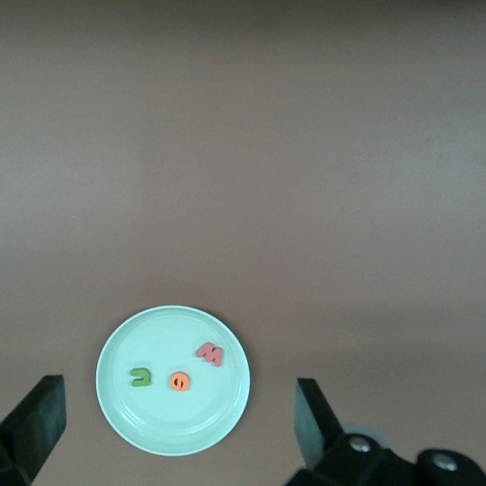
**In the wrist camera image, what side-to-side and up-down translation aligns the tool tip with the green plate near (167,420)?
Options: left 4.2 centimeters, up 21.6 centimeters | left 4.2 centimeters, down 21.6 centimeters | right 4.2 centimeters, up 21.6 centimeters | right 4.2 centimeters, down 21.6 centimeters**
left 4.2 centimeters, down 21.6 centimeters

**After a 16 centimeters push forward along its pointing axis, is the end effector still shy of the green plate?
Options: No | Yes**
Yes

